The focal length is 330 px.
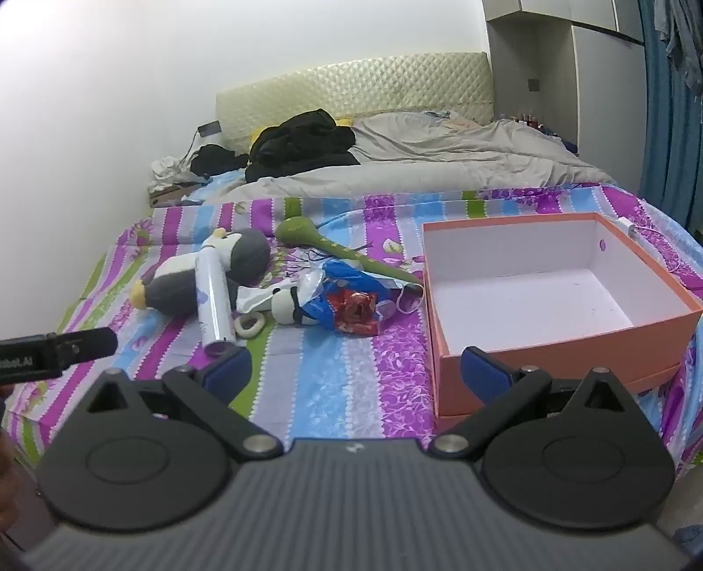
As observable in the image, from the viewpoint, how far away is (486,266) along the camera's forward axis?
21.72 inches

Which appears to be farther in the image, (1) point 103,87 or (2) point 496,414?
(1) point 103,87

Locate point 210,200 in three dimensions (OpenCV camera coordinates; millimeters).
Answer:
(-495, -252, 1019)

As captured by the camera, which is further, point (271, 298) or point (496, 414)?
point (271, 298)

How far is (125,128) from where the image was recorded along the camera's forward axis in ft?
4.879

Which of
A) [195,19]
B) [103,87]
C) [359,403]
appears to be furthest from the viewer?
[195,19]

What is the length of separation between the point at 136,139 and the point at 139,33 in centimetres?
87.0

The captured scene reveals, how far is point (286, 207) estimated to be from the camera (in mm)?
873

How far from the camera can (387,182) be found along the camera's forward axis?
33.91 inches

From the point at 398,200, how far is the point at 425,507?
2.726ft

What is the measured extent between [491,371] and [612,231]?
510 mm

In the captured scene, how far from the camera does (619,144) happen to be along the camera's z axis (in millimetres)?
1532

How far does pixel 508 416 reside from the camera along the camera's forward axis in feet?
0.227

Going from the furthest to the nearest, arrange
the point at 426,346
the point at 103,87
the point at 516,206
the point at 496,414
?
the point at 103,87 → the point at 516,206 → the point at 426,346 → the point at 496,414

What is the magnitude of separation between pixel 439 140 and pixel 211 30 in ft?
6.095

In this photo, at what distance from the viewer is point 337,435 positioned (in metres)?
0.341

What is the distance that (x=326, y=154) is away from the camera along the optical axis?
1.180m

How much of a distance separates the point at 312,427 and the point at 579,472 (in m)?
0.361

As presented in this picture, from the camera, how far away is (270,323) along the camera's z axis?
22.17 inches

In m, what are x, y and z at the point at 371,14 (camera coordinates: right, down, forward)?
(0.107, -1.700, 1.638)

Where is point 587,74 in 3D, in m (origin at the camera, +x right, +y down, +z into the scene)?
(1.398, -1.207, 1.310)

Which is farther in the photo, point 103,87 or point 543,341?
point 103,87

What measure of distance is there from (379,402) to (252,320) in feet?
0.998
